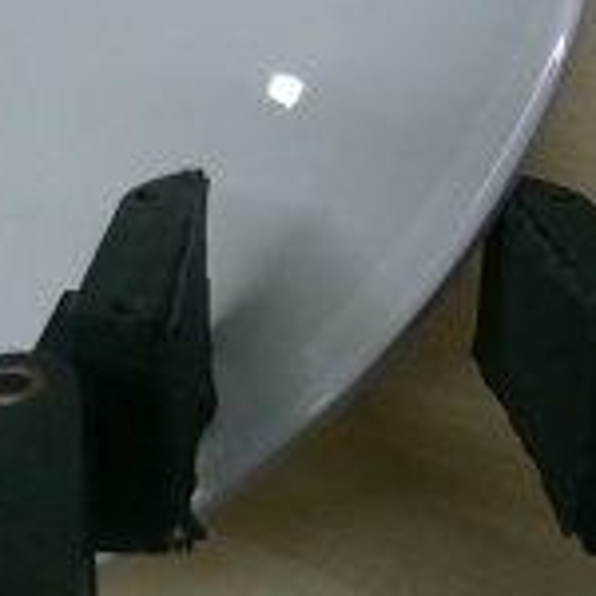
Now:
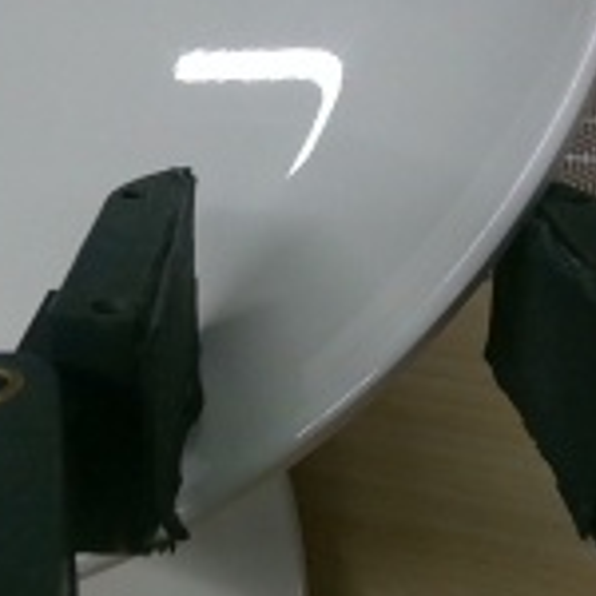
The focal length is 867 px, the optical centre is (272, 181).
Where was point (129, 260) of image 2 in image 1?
on the gripper
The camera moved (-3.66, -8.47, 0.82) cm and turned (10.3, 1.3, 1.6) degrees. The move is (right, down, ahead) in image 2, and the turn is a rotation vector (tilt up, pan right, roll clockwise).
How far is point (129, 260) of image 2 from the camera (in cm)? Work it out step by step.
Same point in image 1: it moves with the camera, so can't triangulate
Depth ~ 7.9 cm
